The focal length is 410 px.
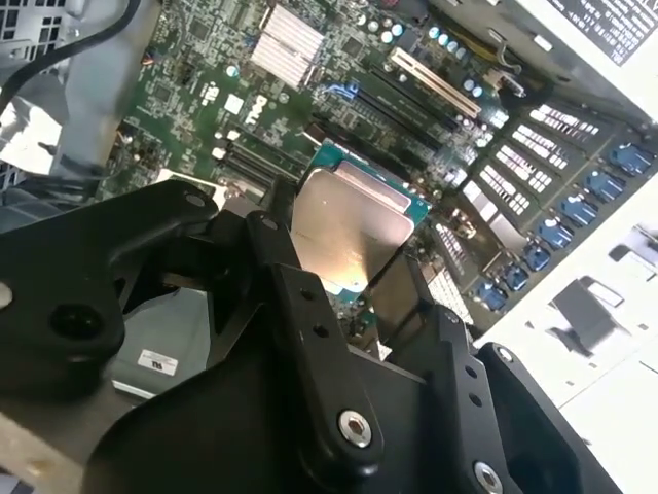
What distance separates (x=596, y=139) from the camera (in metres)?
0.26

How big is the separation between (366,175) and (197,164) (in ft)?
0.87

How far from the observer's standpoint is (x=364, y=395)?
0.227 feet

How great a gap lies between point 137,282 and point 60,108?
244 millimetres

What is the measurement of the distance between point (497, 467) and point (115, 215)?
0.09 meters

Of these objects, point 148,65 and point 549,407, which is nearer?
point 549,407

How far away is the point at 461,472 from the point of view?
64mm

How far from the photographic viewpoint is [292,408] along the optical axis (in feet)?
0.22

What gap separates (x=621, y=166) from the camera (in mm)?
243

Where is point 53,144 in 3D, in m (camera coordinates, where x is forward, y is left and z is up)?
(0.268, 0.183, 0.068)

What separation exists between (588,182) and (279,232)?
0.23m

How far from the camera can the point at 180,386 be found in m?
0.07

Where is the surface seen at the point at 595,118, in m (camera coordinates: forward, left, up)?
(0.266, -0.177, 0.084)

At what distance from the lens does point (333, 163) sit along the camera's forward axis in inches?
5.20

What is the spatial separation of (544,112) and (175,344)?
36.2cm

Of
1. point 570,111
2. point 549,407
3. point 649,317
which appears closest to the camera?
point 549,407

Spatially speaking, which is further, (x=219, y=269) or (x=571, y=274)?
(x=571, y=274)

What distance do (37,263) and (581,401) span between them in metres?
0.70

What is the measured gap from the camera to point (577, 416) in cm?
60.2

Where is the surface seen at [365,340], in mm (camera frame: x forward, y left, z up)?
(435, -40, -100)

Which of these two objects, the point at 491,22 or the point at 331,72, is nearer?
the point at 491,22

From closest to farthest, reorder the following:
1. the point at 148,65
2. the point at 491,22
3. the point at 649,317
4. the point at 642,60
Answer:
the point at 642,60 < the point at 491,22 < the point at 148,65 < the point at 649,317

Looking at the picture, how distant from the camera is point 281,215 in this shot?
0.407ft
